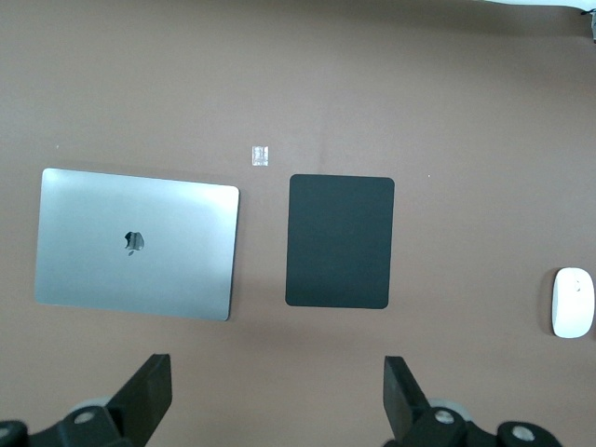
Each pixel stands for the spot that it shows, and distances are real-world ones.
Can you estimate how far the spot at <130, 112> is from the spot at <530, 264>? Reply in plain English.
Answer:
Best guess: 67.3 centimetres.
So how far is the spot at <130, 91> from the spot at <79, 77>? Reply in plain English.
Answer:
Around 8.2 centimetres.
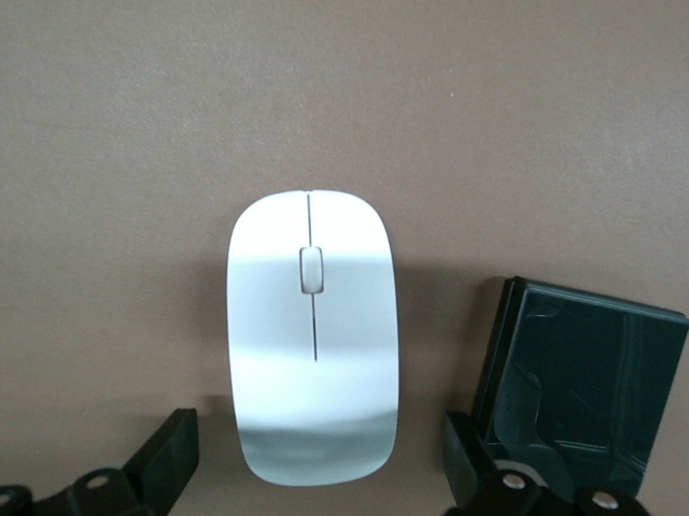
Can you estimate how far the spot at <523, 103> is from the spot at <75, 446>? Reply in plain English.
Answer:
Best guess: 22.1 centimetres.
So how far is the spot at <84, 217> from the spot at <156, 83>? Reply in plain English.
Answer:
Around 5.5 centimetres.
